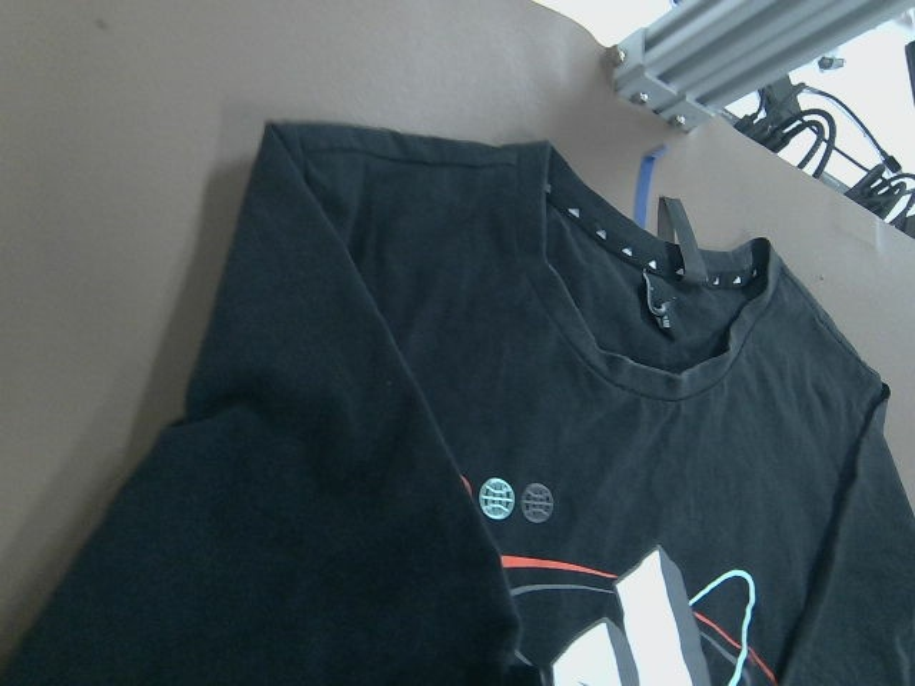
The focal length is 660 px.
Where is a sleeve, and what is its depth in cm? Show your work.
Pixel: (293, 539)
Edge pixels: (178, 421), (503, 578)
Apparent size = √((503 - 178)² + (578 - 421)²) = 361 px
True size ≈ 12.7 cm
Distance from the camera = focal length · true size / apparent size = 660 · 12.7 / 361 = 23.2 cm
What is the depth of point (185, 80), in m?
0.256
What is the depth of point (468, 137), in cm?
32.5
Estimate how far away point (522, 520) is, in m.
0.303
